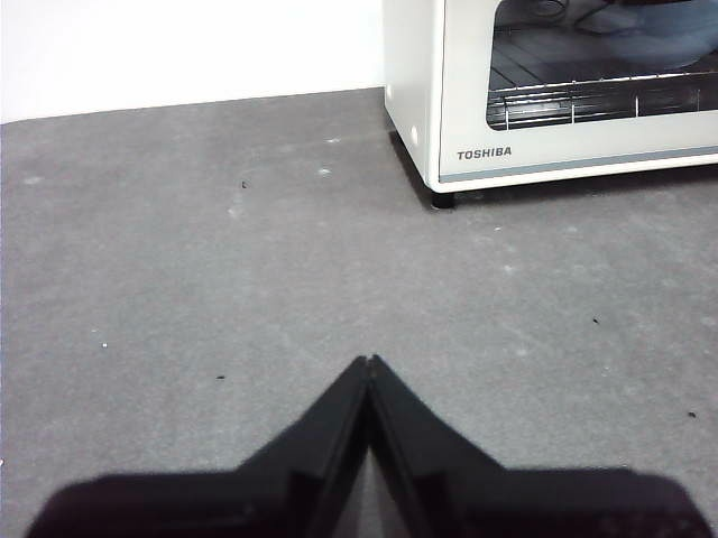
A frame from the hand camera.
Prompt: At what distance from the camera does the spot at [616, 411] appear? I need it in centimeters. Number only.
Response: 24.8

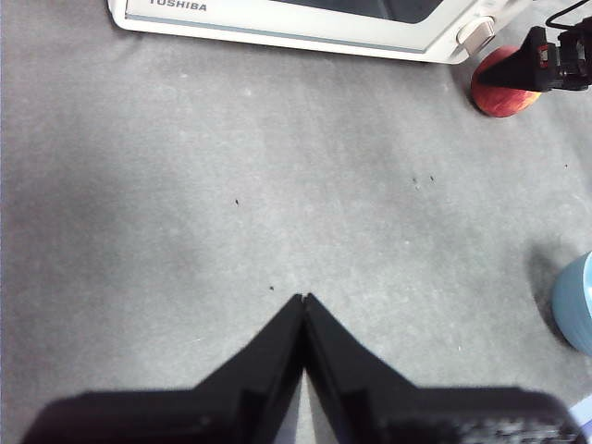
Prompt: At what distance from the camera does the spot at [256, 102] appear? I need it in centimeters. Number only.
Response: 36.7

